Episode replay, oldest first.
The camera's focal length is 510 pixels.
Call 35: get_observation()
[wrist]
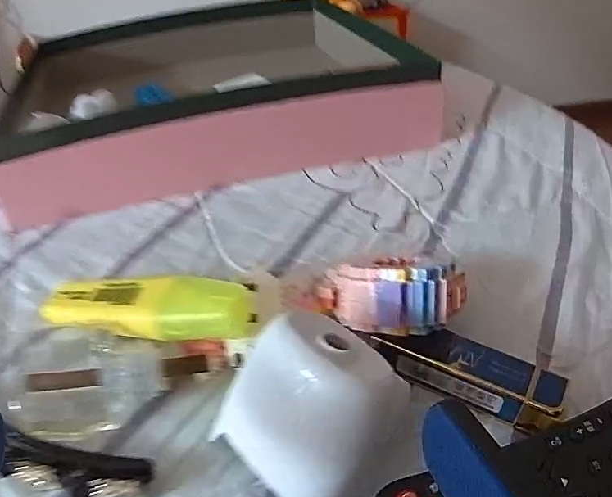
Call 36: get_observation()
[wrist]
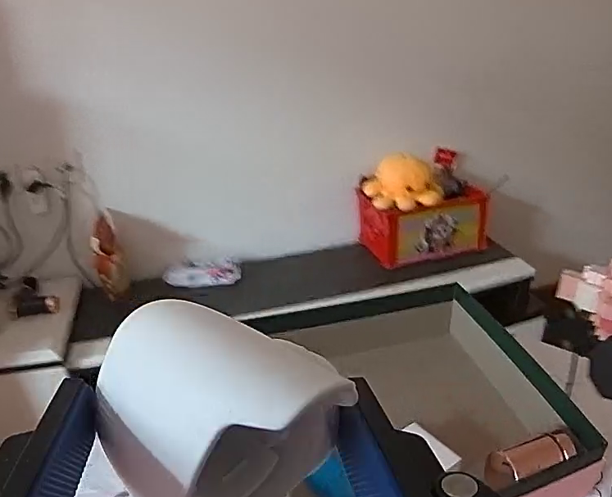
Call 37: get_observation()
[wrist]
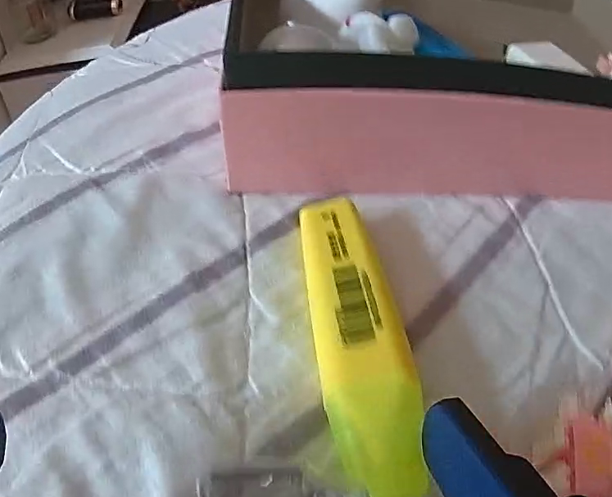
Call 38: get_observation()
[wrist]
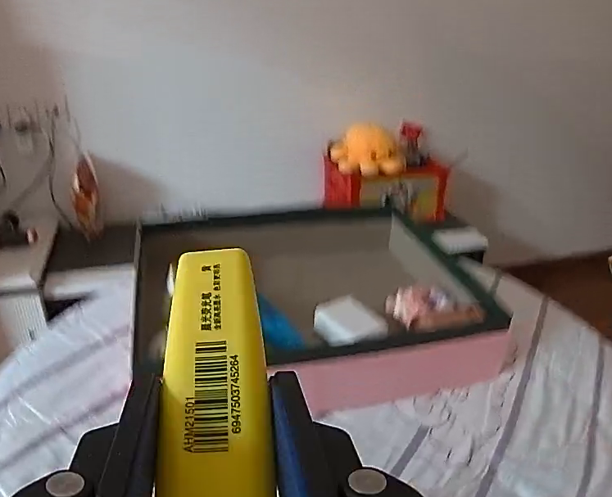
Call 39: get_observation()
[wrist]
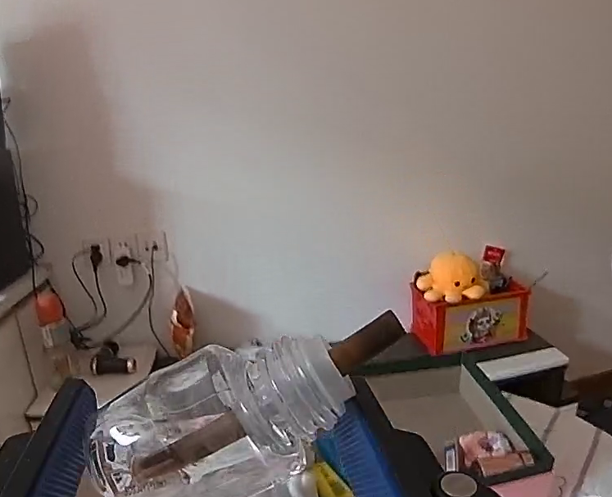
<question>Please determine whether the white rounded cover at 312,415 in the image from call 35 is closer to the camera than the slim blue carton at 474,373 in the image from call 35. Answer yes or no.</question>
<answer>yes</answer>
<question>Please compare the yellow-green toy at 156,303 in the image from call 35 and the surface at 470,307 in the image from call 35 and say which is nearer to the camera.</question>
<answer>the yellow-green toy at 156,303 in the image from call 35</answer>
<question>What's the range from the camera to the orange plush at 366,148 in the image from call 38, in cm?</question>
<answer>134.0 cm</answer>
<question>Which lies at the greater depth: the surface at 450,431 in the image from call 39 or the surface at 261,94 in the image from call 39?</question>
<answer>the surface at 261,94 in the image from call 39</answer>
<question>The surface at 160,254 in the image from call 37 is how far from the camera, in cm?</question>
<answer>16.8 cm</answer>
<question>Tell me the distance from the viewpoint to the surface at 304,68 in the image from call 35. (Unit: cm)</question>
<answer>43.8 cm</answer>
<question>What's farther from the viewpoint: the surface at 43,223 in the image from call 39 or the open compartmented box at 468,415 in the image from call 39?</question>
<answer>the surface at 43,223 in the image from call 39</answer>
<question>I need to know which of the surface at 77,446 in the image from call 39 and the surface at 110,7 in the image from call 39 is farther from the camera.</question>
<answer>the surface at 110,7 in the image from call 39</answer>
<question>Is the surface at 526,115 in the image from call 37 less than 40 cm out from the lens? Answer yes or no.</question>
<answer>yes</answer>
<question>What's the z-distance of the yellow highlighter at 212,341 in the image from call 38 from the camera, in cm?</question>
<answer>11.6 cm</answer>
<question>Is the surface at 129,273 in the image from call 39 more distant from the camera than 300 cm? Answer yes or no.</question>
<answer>no</answer>
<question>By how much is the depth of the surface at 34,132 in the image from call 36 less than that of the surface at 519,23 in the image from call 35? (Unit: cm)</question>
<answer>55.2 cm</answer>
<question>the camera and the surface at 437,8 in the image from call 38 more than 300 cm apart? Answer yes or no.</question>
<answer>no</answer>
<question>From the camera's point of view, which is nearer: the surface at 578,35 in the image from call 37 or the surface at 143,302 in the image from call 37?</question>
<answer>the surface at 143,302 in the image from call 37</answer>
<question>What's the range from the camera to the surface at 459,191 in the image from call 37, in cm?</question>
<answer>19.5 cm</answer>
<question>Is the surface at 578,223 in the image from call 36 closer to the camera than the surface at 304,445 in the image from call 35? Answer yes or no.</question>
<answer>no</answer>
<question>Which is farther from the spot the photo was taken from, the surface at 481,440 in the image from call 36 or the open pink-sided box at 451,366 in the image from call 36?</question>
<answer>the open pink-sided box at 451,366 in the image from call 36</answer>
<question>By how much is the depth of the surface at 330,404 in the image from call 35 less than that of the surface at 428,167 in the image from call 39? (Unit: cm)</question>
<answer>137.5 cm</answer>
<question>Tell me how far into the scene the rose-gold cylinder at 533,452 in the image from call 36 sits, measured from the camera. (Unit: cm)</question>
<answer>28.2 cm</answer>
